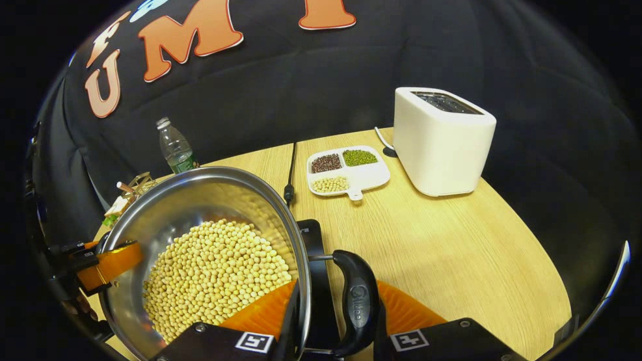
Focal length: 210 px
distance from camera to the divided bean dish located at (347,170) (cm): 38.7
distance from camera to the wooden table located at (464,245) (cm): 21.1
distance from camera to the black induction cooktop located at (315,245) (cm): 21.7
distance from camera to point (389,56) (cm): 46.3
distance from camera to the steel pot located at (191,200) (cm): 21.2
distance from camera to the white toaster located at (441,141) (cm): 23.2
